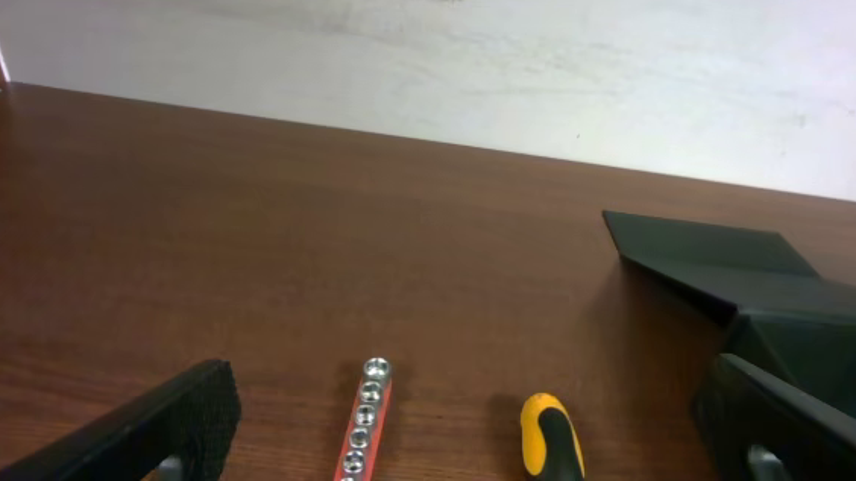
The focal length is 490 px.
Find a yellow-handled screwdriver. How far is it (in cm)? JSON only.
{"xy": [551, 443], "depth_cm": 24.3}
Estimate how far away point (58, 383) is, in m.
0.261
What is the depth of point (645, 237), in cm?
49.5
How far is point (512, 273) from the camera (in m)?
0.412
